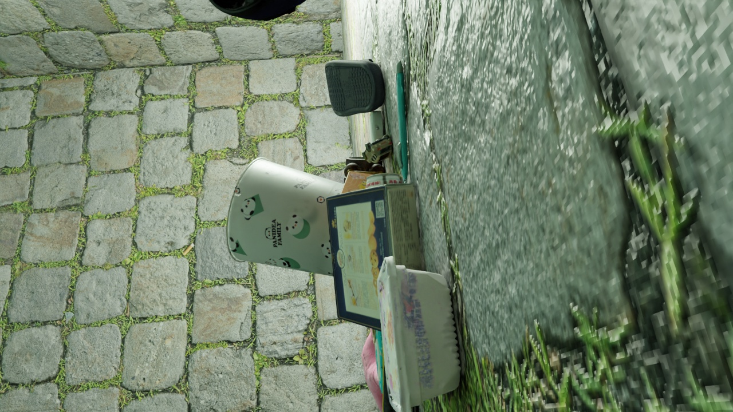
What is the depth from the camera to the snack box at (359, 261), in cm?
69.4
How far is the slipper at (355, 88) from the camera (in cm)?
100.9
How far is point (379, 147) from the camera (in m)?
0.873
